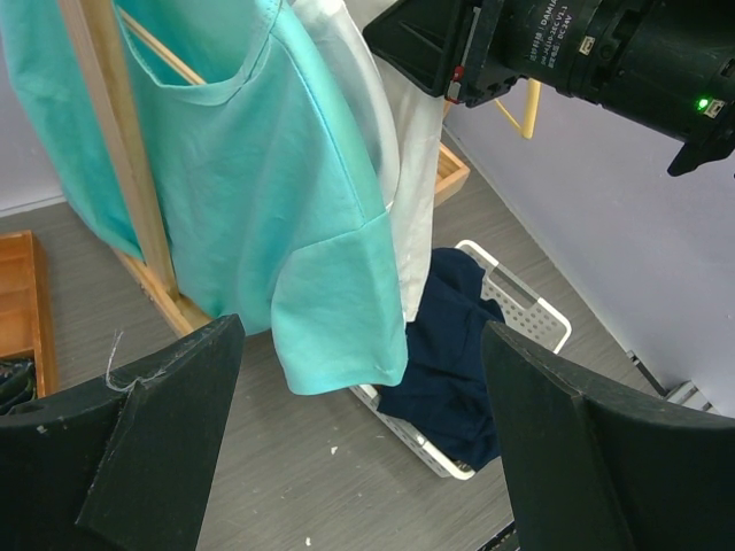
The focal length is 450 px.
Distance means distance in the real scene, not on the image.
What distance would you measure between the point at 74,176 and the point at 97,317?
201 millimetres

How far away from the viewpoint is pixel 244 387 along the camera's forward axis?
0.595m

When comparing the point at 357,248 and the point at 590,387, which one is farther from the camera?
the point at 357,248

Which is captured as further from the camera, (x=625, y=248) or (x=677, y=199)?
(x=625, y=248)

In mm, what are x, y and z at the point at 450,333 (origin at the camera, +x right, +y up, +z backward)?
(89, -60, -484)

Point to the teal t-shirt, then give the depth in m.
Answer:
(276, 195), 0.315 m

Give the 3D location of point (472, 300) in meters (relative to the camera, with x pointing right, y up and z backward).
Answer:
(0.135, -0.030, -0.579)

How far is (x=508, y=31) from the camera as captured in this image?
0.717ft

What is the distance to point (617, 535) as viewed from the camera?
73 mm

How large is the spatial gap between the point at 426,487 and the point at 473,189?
55.0cm

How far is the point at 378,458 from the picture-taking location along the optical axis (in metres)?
0.585

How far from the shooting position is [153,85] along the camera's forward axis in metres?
0.324

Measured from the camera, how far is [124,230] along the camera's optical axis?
565mm

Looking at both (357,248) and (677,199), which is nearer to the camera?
(357,248)

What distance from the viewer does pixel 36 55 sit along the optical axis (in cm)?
39.7

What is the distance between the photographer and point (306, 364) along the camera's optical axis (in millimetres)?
343

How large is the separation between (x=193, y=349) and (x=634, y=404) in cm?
9.6

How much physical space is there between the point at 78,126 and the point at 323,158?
0.352 meters
